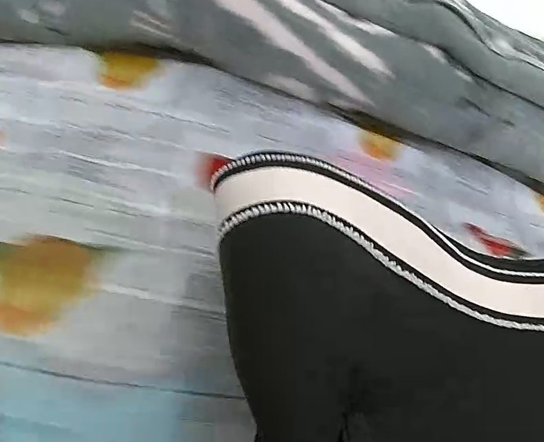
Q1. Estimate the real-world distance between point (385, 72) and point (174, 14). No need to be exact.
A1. Best guess: 186 mm.

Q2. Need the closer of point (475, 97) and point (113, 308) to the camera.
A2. Point (113, 308) is closest.

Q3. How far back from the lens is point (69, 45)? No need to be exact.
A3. Looks like 345 mm.

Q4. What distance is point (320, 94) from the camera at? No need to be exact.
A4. Approximately 374 mm.

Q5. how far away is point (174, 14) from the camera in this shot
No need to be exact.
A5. 325 mm or so.

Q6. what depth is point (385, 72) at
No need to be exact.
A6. The camera is 354 mm from point (385, 72).

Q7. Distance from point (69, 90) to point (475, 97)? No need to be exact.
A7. Around 365 mm.

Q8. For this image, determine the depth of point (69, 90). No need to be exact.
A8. 318 mm from the camera.

